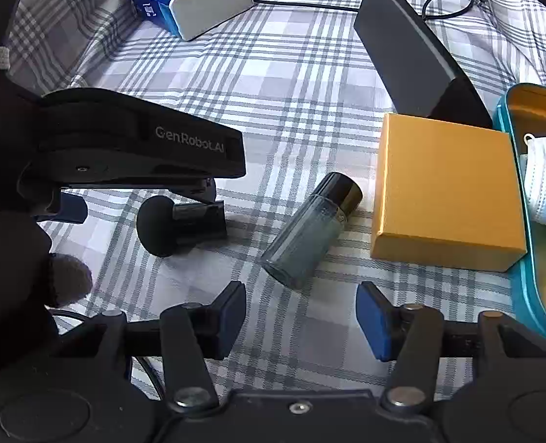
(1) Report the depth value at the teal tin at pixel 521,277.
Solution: 16.5cm
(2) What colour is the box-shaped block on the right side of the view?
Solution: It is a yellowish orange.
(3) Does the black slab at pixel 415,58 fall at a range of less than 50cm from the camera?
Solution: yes
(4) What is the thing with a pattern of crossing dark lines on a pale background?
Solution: It is a plaid cloth covering the surface.
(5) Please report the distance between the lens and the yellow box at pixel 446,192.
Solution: 18.2cm
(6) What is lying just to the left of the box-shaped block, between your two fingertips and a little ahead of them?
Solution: A small black-capped cylinder
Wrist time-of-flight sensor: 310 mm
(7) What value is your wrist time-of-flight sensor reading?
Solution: My wrist time-of-flight sensor is reading 310 mm.
